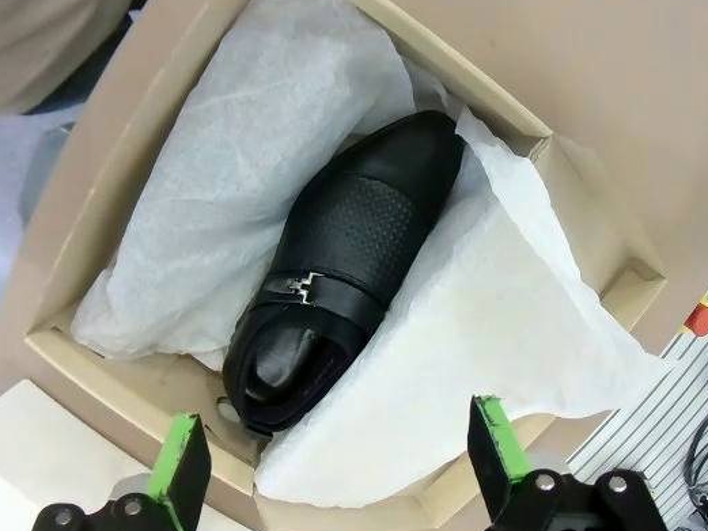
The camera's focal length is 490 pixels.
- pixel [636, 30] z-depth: 36 centimeters
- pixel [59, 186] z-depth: 36 centimeters
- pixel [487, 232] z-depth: 28 centimeters
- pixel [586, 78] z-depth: 37 centimeters
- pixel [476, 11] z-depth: 36 centimeters
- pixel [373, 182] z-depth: 31 centimeters
